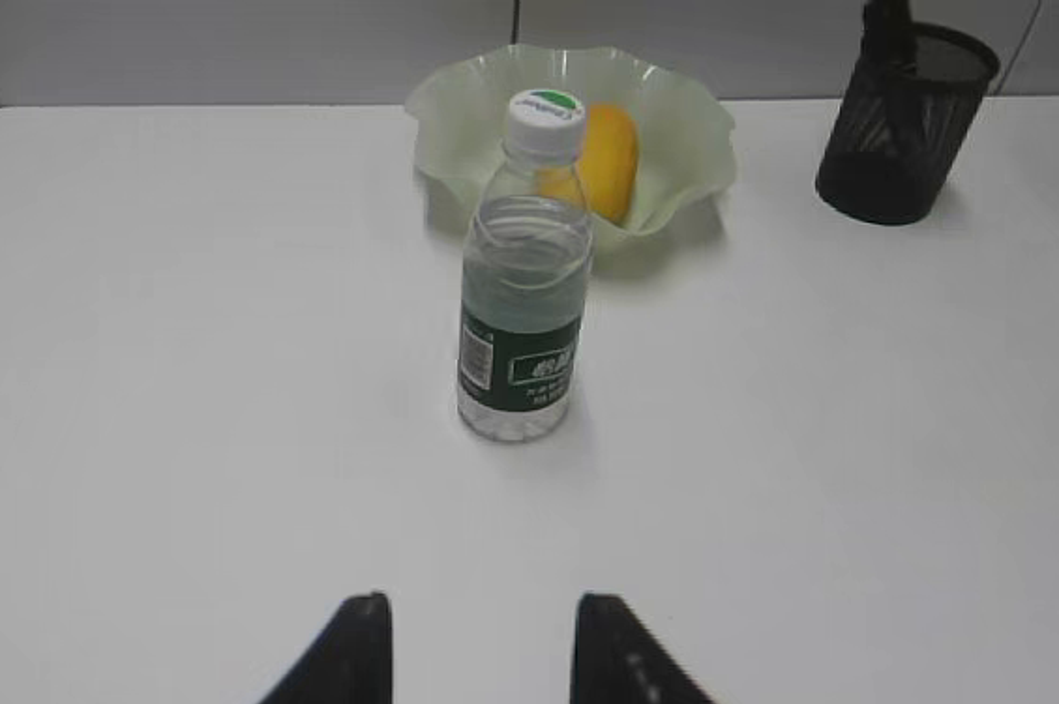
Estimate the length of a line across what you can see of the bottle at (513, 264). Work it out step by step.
Physical size ≈ 5.5 cm
Opposite edges: (463, 259), (588, 272)
Size in the image = √((588 - 463)² + (272 - 259)²) = 126 px
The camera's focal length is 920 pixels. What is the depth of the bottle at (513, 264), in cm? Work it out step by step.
Distance = focal length × physical size / size in the image = 920 × 5.5 / 126 = 40.2 cm
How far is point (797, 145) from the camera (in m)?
0.68
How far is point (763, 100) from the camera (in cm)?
72.3
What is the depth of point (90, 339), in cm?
50.9
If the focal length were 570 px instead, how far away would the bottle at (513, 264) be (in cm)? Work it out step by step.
Distance = focal length × physical size / size in the image = 570 × 5.5 / 126 = 24.9 cm
